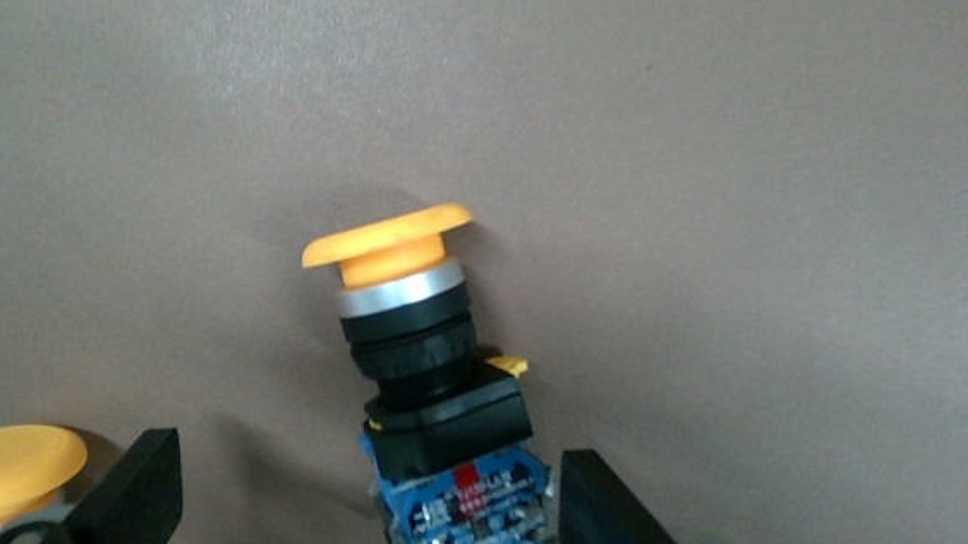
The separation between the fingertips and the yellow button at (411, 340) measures 0.040 m.
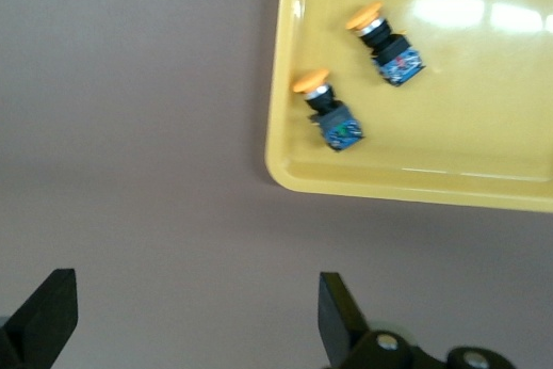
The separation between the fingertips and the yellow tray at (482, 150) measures 0.388 m.
